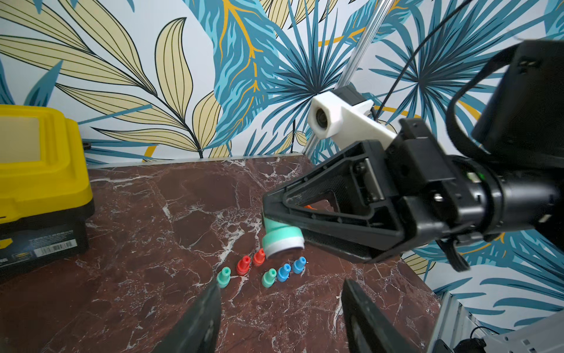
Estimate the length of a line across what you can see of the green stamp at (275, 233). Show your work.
True size ≈ 2.3 cm
Edge pixels: (262, 237), (298, 228)
Size in the image = √((298 - 262)² + (237 - 228)²) = 37 px
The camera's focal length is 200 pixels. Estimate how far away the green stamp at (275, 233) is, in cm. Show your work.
Depth = focal length × true size / size in the image = 200 × 2.3 / 37 = 12.4 cm
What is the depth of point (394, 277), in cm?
61.3
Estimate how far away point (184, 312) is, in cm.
34.0
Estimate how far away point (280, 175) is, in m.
0.76
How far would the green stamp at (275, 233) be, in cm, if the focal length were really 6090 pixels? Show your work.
Depth = focal length × true size / size in the image = 6090 × 2.3 / 37 = 378.6 cm
